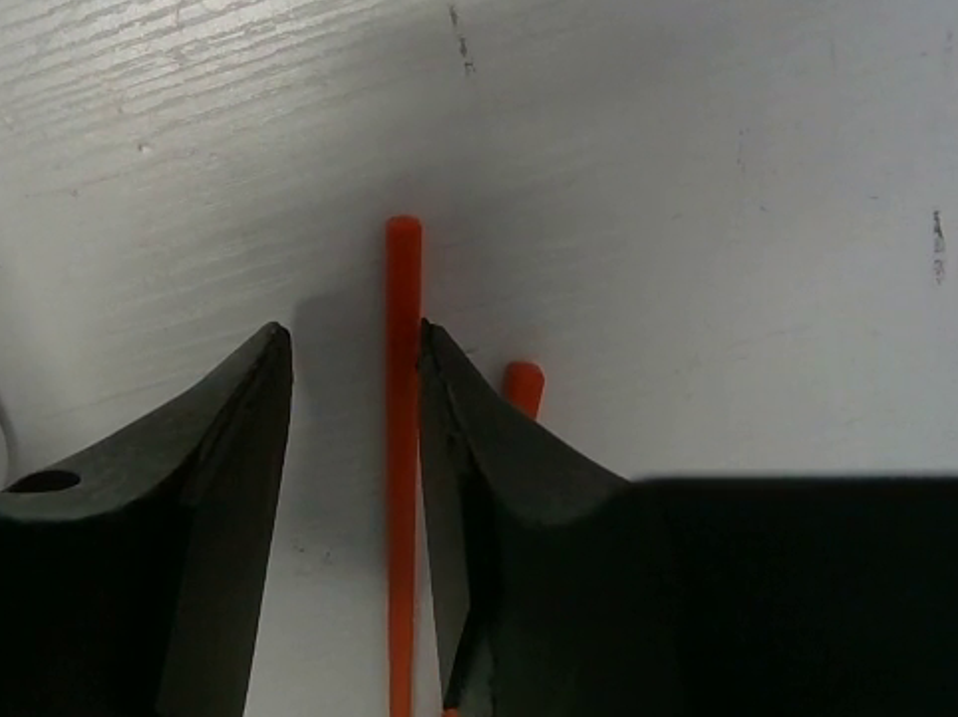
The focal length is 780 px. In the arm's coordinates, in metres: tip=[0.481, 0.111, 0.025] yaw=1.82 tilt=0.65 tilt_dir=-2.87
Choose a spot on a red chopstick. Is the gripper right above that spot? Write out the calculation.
Red chopstick: at (402, 445)
Going straight down, the gripper lands at: (356, 329)
Offset right in the picture ≈ 0.010 m
Offset up in the picture ≈ -0.026 m
Picture right, in the arm's axes = (cos(yaw), sin(yaw)) = (cos(1.82), sin(1.82)) = (-0.247, 0.969)
Picture up, in the arm's axes = (-sin(yaw), cos(yaw)) = (-0.969, -0.247)
Move = offset right × picture right + offset up × picture up = 0.010 × (-0.247, 0.969) + (-0.026) × (-0.969, -0.247) = (0.023, 0.016) m
New position = tip + move = (0.481, 0.111) + (0.023, 0.016) = (0.504, 0.127) m
Length of the move = √(0.023² + 0.016²) = 0.028 m
Lined up (within 0.02 m)? 0.028 ≥ 0.02, so no
